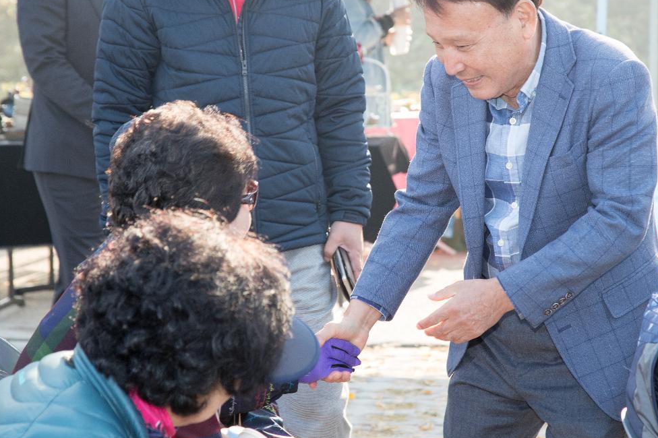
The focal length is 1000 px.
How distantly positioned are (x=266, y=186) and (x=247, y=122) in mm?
198

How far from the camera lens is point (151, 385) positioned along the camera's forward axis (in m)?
1.47

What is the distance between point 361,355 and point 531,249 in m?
3.57

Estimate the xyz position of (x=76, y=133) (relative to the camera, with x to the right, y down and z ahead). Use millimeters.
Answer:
(-1174, -397, 4655)

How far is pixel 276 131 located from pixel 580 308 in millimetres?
1125

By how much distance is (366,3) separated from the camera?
6.74 m

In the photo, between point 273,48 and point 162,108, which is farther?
point 273,48

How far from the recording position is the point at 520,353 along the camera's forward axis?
240 cm

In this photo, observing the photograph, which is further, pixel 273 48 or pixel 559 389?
pixel 273 48

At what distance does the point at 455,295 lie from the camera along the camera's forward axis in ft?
7.50

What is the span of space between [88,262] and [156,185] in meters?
0.42

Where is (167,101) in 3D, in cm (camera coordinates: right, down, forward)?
(-49, -36, 303)

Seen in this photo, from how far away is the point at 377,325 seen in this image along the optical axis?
21.1ft

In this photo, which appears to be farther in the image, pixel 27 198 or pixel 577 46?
pixel 27 198

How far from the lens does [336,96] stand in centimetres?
320

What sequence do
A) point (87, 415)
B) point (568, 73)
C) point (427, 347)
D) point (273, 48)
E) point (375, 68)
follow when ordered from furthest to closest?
point (375, 68) > point (427, 347) > point (273, 48) > point (568, 73) > point (87, 415)

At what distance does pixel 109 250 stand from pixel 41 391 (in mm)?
234

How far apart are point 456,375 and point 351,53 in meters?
1.18

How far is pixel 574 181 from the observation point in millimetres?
2264

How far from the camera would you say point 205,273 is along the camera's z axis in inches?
57.2

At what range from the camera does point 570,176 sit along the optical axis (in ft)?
7.40

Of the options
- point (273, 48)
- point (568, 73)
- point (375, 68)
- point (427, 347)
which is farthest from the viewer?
point (375, 68)

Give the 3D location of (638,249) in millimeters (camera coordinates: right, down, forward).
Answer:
(714, 71, 2323)
